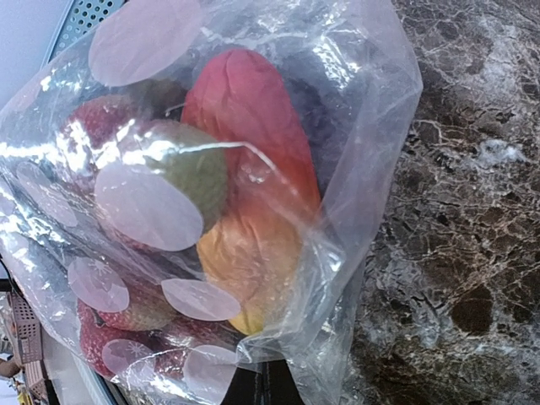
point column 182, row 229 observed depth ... 0.100 m.
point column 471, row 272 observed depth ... 0.078 m.
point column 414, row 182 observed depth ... 0.095 m.
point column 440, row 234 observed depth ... 0.087 m.
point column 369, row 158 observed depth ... 0.104 m.
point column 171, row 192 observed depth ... 0.099 m.
